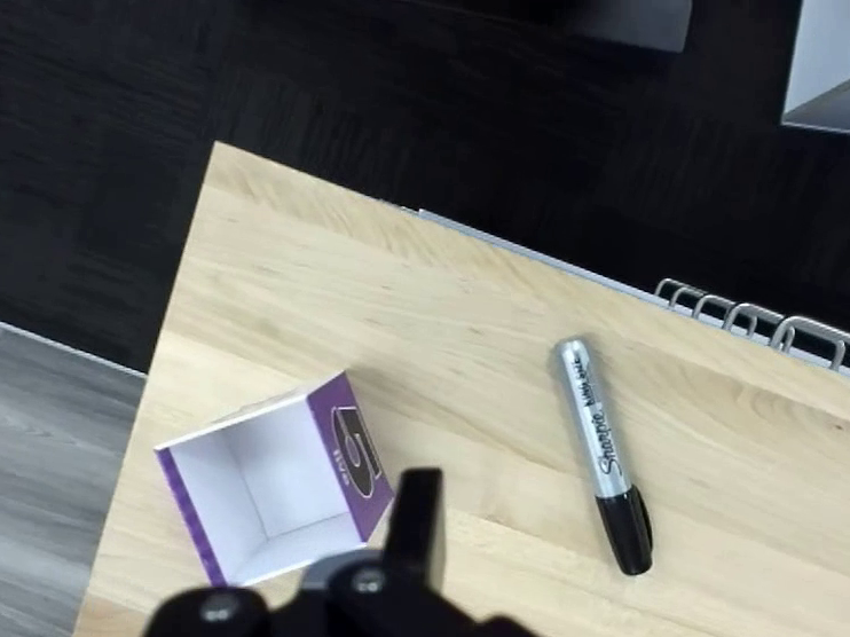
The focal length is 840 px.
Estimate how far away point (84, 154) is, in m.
1.328
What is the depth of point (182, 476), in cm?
41.9
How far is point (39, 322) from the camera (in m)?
1.391
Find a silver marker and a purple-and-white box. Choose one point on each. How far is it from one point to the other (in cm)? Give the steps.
Silver marker: pixel (601, 447), depth ≈ 46.0 cm
Purple-and-white box: pixel (282, 476), depth ≈ 48.6 cm
Difference in the image plane ≈ 18.3 cm
Depth difference = 48.6 − 46.0 = 2.6 cm
Distance = √(difference in the image plane² + depth difference²) = √(18.3² + 2.6²) = 18.5 cm
